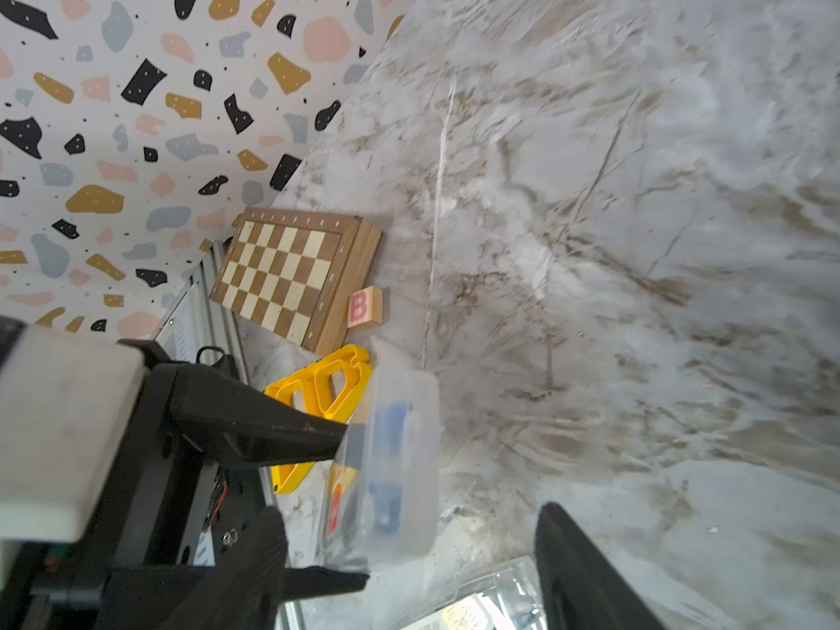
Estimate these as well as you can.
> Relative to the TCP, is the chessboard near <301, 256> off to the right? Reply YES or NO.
NO.
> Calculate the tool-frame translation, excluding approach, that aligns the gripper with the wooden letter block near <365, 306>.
Left by 4.2 centimetres / down by 7.5 centimetres.
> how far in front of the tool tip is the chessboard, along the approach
31.3 centimetres.
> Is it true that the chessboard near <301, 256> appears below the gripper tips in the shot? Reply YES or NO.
NO.
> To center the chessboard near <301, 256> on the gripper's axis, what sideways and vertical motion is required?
Left by 11.3 centimetres / down by 6.0 centimetres.
